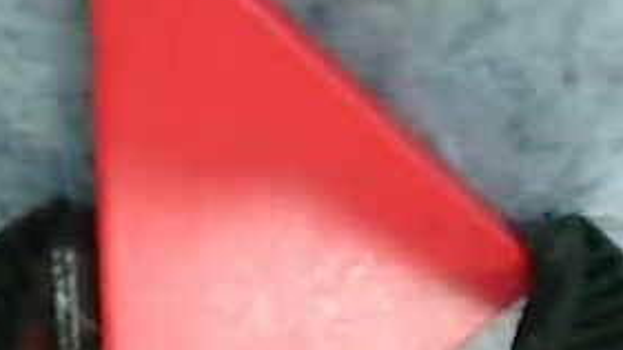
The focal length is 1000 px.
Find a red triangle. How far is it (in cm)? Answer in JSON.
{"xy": [300, 262], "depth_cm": 10.4}
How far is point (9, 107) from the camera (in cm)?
10.8
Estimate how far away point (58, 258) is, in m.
0.109
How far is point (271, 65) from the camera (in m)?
0.095
